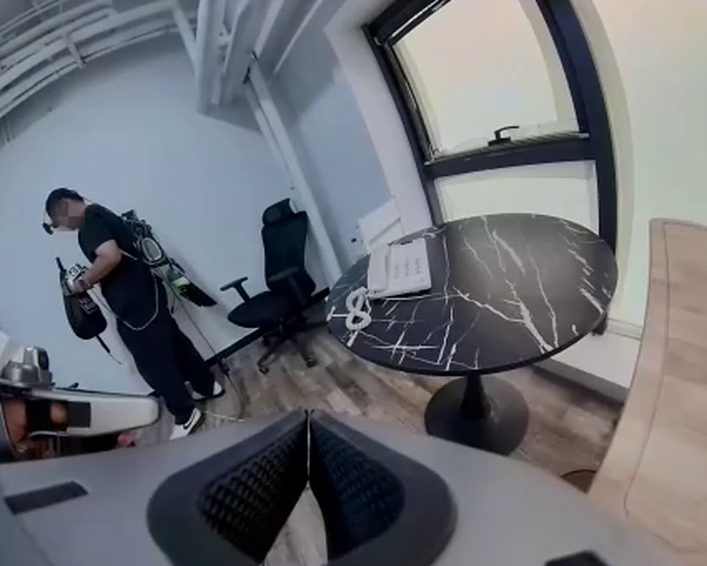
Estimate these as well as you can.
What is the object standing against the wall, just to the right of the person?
An office chair
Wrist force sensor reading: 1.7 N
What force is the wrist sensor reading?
The wrist sensor reads 1.7 N.
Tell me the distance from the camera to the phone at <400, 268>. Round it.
69 cm or so.
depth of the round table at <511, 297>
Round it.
Somewhere near 50 cm.
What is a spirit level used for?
A spirit level is used to check whether a surface is perfectly horizontal or vertical.
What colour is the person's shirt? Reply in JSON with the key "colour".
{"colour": "black"}
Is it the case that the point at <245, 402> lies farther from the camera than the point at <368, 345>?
Yes
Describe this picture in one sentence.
A wide-angle view of a room shows a person standing by a pale wall, with some furniture and a window nearby and part of a gripper at the bottom.
